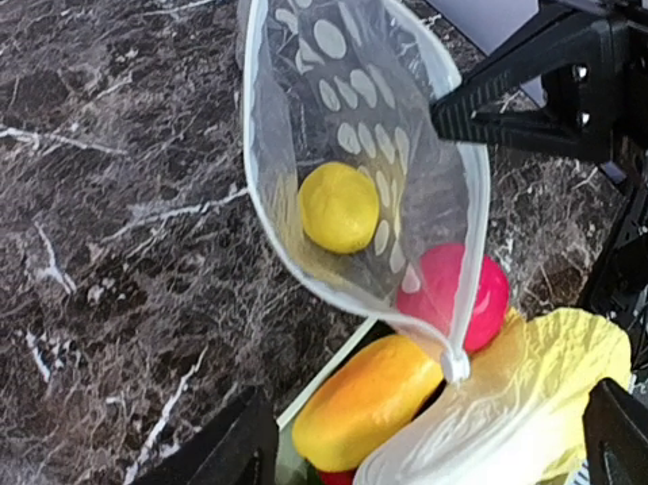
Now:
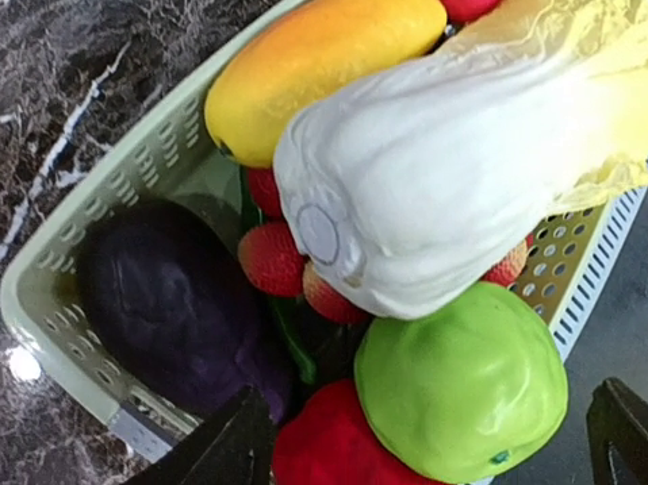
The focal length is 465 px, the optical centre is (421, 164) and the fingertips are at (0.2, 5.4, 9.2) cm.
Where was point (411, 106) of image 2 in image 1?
[436, 476]
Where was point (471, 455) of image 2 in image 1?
out of view
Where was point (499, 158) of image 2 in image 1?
out of view
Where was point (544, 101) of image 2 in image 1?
[516, 446]
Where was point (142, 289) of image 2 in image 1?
out of view
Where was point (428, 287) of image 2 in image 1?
out of view
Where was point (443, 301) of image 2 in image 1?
out of view
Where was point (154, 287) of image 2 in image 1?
out of view
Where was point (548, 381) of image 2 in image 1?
out of view
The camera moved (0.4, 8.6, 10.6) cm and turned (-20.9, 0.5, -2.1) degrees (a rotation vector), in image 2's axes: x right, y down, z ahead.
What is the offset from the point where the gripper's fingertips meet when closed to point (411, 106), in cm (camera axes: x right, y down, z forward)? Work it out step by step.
Same point in image 1: (436, 476)
Lens distortion: too large to triangulate
Estimated depth ≈ 12.0 cm
Right of the camera = (x - centre x) × depth / focal length = (411 - 421) × 12.0 / 465 = -0.3 cm
Down from the camera = (y - centre y) × depth / focal length = (106 - 164) × 12.0 / 465 = -1.5 cm
Offset = (right, down, depth) - fingertips = (-0.3, -1.5, 12.0) - (0.2, 5.4, 9.2) = (-0.5, -6.9, 2.8) cm
Between the fingers? no
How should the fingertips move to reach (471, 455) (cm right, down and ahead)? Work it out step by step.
Same point in image 1: out of view, so can't triangulate
Estimated depth ≈ 12.8 cm
Right of the camera ≈ 1.6 cm
Down from the camera ≈ 9.3 cm
Offset = (right, down, depth) - fingertips = (1.6, 9.3, 12.8) - (0.2, 5.4, 9.2) = (1.4, 3.9, 3.6) cm
Between the fingers? no
